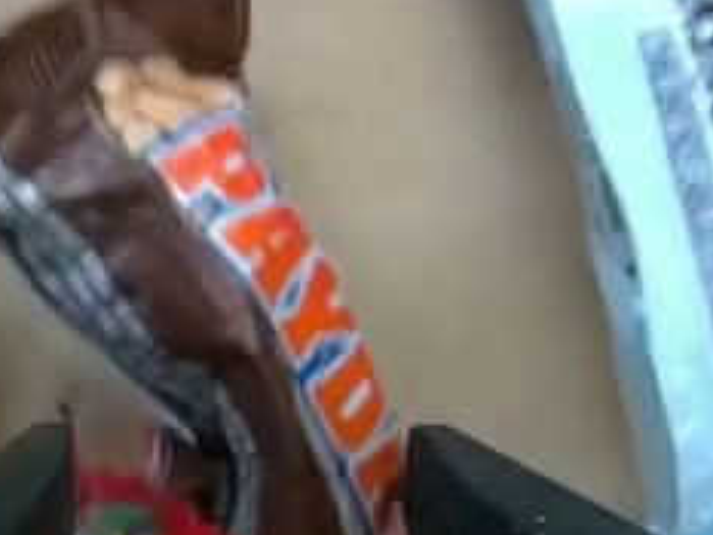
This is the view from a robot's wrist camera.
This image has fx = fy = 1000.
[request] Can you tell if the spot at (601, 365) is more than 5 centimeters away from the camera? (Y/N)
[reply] Y
